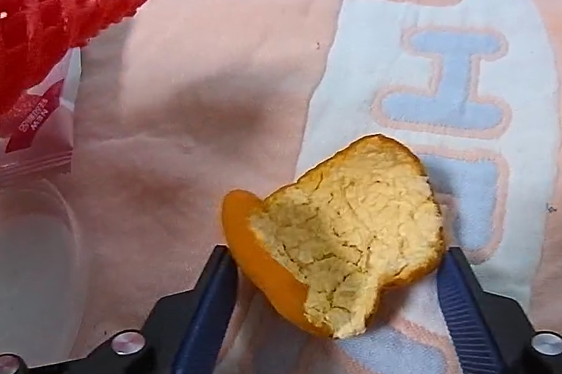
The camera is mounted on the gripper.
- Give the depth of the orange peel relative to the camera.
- Maybe 115 millimetres.
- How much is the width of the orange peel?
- The orange peel: about 54 millimetres.
